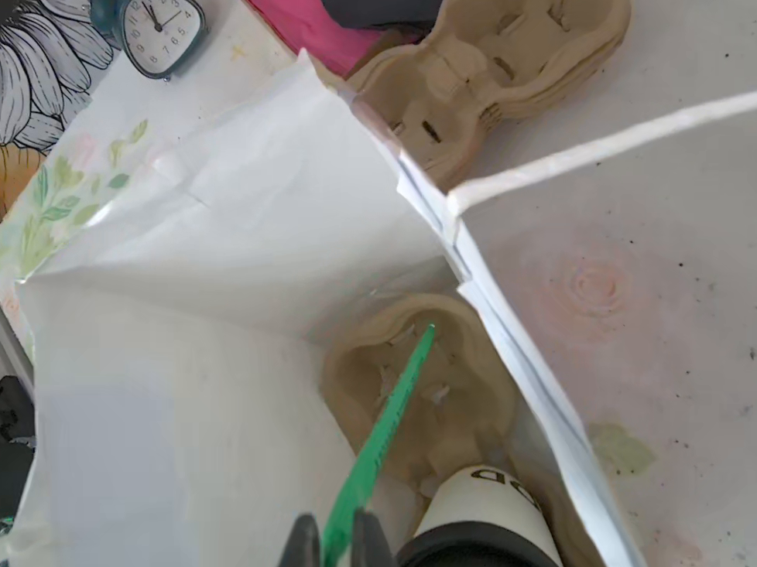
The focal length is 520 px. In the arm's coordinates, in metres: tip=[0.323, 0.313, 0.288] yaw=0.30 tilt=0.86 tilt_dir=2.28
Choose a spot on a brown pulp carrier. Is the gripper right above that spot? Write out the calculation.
Brown pulp carrier: at (460, 392)
Spot straight below the gripper: (507, 449)
Error right in the picture ≈ -0.023 m
Error up in the picture ≈ 0.032 m
Picture right, in the arm's axes = (cos(yaw), sin(yaw)) = (cos(0.30), sin(0.30)) = (0.955, 0.296)
Picture up, in the arm's axes = (-sin(yaw), cos(yaw)) = (-0.296, 0.955)
Move = error right · picture right + error up · picture up = -0.023 · (0.955, 0.296) + 0.032 · (-0.296, 0.955) = (-0.031, 0.024) m
Goal = tip + move = (0.323, 0.313) + (-0.031, 0.024) = (0.292, 0.337) m
Length of the move = √((-0.031)² + 0.024²) = 0.039 m
Lined up (within 0.02 m)? 0.039 ≥ 0.02, so no
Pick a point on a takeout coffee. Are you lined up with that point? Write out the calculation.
Takeout coffee: at (481, 501)
Spot straight below the gripper: (507, 449)
Error right in the picture ≈ -0.002 m
Error up in the picture ≈ -0.016 m
Picture right, in the arm's axes = (cos(yaw), sin(yaw)) = (cos(0.30), sin(0.30)) = (0.955, 0.296)
Picture up, in the arm's axes = (-sin(yaw), cos(yaw)) = (-0.296, 0.955)
Move = error right · picture right + error up · picture up = -0.002 · (0.955, 0.296) + (-0.016) · (-0.296, 0.955) = (0.003, -0.016) m
Goal = tip + move = (0.323, 0.313) + (0.003, -0.016) = (0.326, 0.297) m
Length of the move = √(0.003² + (-0.016)²) = 0.016 m
Lined up (within 0.02 m)? 0.016 < 0.02, so yes
